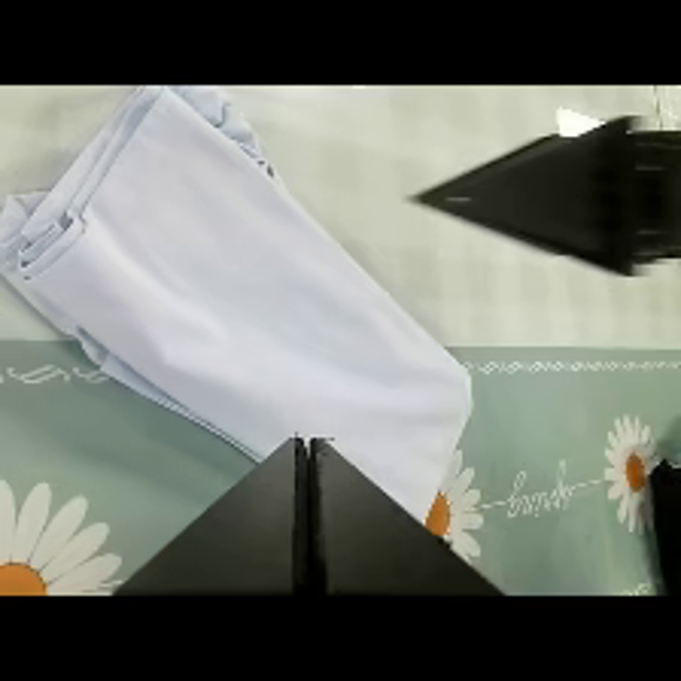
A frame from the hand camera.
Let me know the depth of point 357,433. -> ~51.0 cm
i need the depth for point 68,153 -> ~40.3 cm
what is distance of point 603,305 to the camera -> ~74.2 cm
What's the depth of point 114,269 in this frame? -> ~41.0 cm
